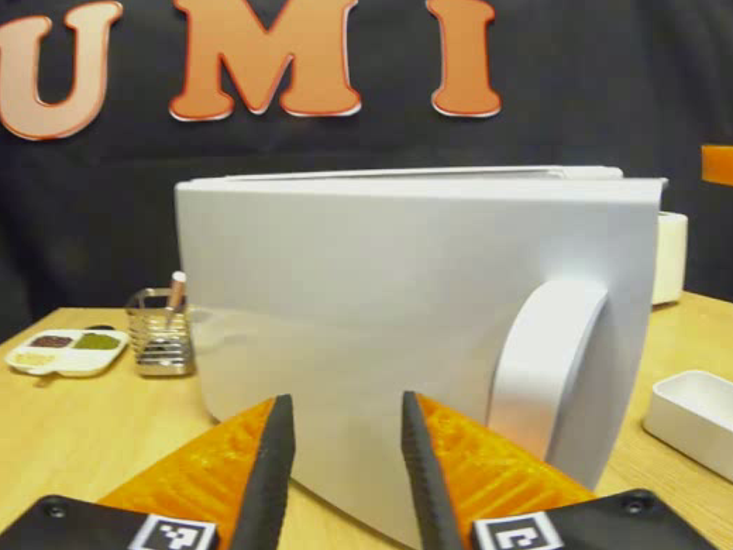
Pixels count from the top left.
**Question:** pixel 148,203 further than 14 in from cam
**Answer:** Yes

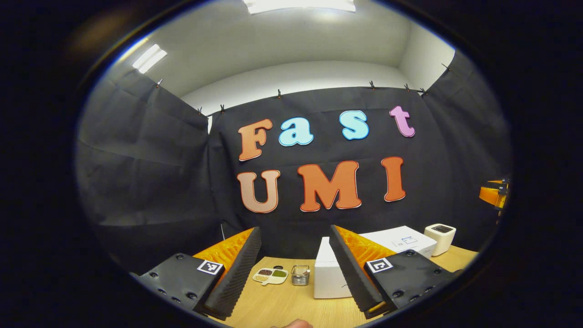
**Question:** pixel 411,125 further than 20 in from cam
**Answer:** Yes

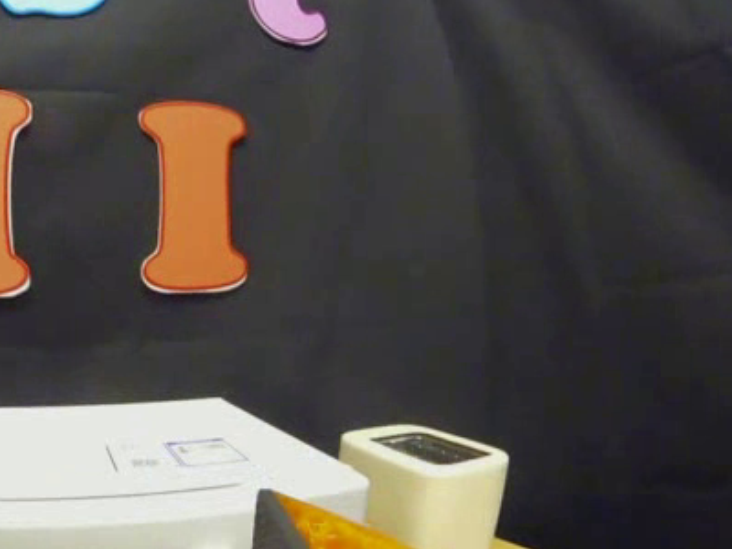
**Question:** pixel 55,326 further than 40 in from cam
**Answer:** No

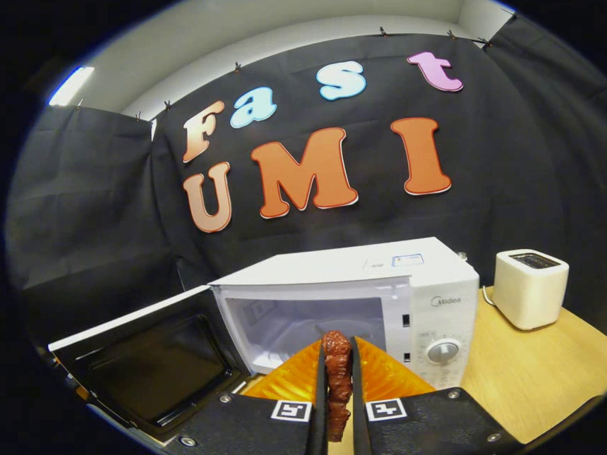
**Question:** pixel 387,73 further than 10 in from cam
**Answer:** Yes

